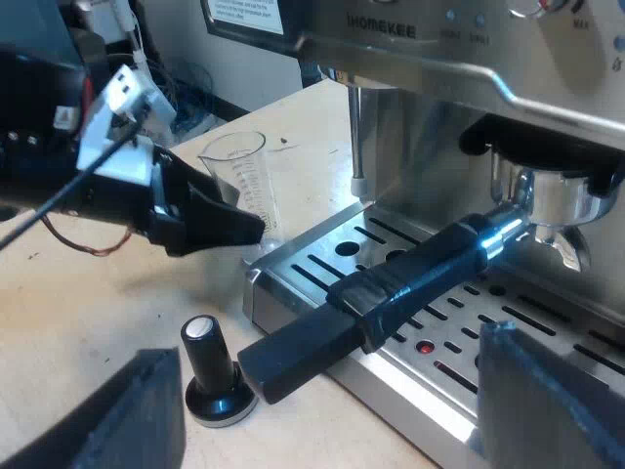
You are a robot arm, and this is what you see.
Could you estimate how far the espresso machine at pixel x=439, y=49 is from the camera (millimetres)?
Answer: roughly 222 mm
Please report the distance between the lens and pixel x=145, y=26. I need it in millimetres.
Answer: roughly 2479 mm
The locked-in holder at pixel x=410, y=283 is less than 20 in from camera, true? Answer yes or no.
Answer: yes
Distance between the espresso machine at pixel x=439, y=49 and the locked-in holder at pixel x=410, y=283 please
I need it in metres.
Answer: roughly 0.094 m
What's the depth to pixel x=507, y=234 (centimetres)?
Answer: roughly 27.7 cm
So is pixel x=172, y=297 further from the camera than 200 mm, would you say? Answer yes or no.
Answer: yes
